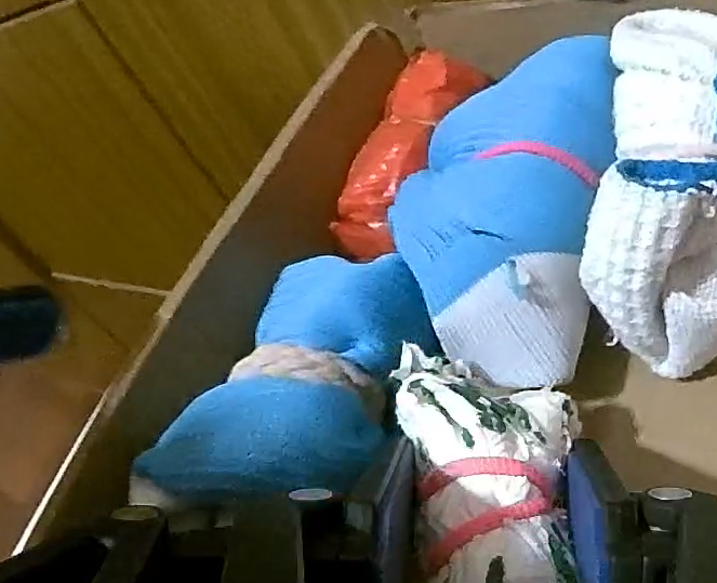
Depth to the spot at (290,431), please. By my estimate, the spot at (290,431) is 16.3 cm from the camera.
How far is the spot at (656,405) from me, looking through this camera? By my estimate, the spot at (656,405) is 16.3 cm from the camera.
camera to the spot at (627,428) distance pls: Seen from the camera, the spot at (627,428) lies at a depth of 16.3 cm.
